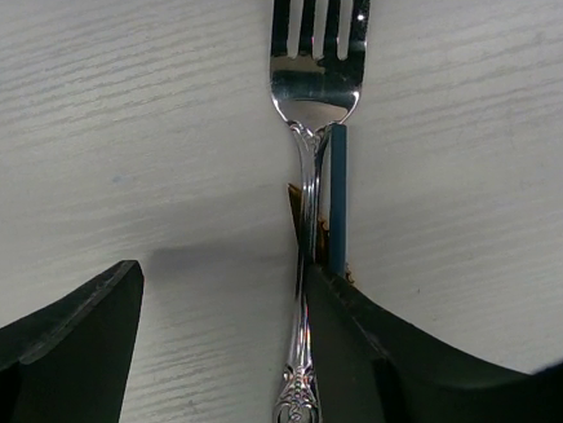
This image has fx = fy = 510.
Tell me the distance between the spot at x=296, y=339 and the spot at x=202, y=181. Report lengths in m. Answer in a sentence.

The direct distance between the spot at x=296, y=339 and the spot at x=202, y=181 works out to 0.057 m.

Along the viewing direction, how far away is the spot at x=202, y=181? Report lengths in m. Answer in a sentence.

The spot at x=202, y=181 is at a depth of 0.149 m.

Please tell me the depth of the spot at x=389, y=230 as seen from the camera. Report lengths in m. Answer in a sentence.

From where the picture was taken, the spot at x=389, y=230 is about 0.153 m away.

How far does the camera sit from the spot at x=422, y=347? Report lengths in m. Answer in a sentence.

Along the camera's viewing axis, the spot at x=422, y=347 is 0.086 m out.

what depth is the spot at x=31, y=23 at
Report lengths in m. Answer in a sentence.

In camera coordinates, the spot at x=31, y=23 has a depth of 0.138 m.

